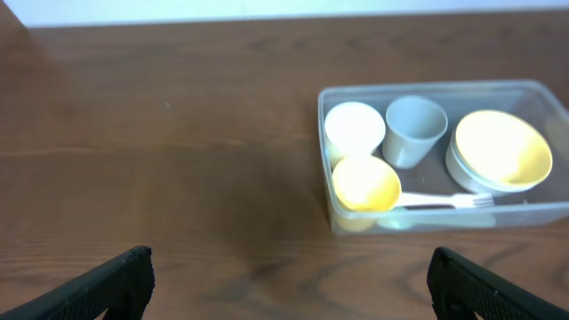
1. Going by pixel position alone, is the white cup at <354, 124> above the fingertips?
yes
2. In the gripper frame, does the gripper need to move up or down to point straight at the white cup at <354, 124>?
down
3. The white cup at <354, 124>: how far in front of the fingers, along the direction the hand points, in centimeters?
28.2 cm
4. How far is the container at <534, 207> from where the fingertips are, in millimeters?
345 mm
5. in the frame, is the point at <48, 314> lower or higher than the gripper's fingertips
lower
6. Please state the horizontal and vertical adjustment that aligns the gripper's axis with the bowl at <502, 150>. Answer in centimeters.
right: 30.1 cm and down: 9.1 cm
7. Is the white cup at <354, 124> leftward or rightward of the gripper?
right
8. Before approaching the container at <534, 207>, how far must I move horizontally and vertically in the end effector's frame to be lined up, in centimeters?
right: 26.9 cm and down: 11.0 cm
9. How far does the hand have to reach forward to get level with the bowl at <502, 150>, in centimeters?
29.4 cm
